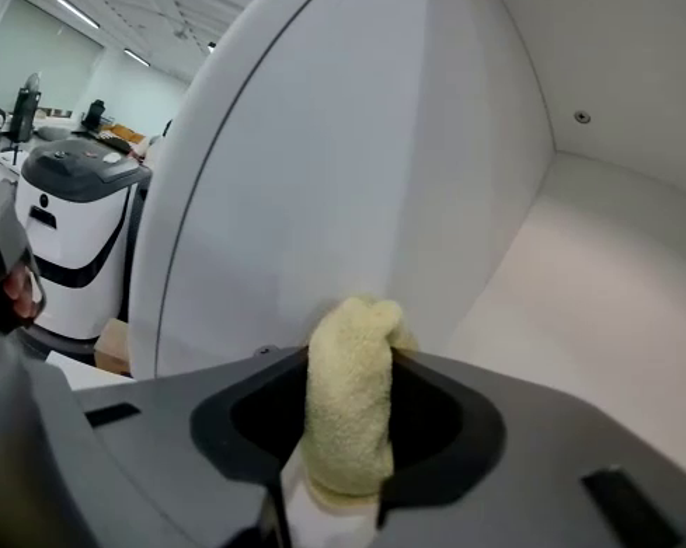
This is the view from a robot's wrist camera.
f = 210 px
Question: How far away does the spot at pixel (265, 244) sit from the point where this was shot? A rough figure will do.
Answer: Approximately 3 in.

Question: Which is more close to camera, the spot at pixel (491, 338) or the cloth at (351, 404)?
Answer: The cloth at (351, 404), it seems.

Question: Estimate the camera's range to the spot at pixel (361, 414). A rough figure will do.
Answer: Around 3 in.

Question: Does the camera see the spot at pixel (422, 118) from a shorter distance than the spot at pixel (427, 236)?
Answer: yes

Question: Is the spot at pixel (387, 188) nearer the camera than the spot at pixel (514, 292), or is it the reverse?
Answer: The spot at pixel (387, 188) sits closer.

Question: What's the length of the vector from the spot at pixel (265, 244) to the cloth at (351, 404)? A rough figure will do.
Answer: About 3 in.

